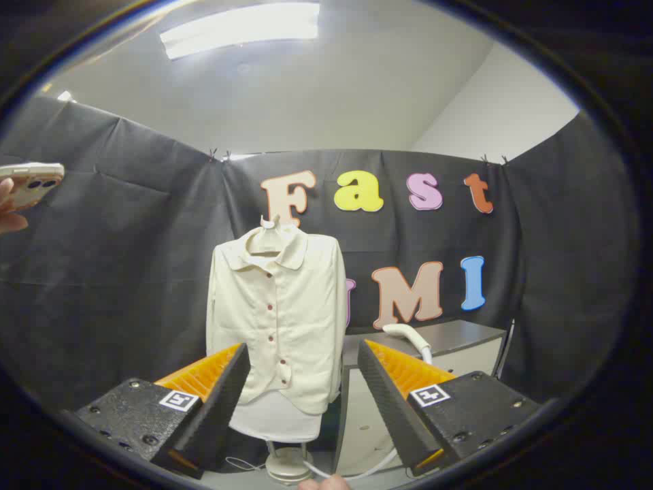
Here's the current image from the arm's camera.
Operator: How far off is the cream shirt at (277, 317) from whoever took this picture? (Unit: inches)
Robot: Measured from the camera, the cream shirt at (277, 317) is 21.9 inches away.
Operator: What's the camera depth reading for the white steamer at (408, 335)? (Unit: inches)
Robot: The range from the camera to the white steamer at (408, 335) is 24.0 inches.
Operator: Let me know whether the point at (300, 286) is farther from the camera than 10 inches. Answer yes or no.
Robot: yes
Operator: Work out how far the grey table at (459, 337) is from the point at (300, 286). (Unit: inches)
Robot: The vector from the grey table at (459, 337) to the point at (300, 286) has a length of 21.2 inches.
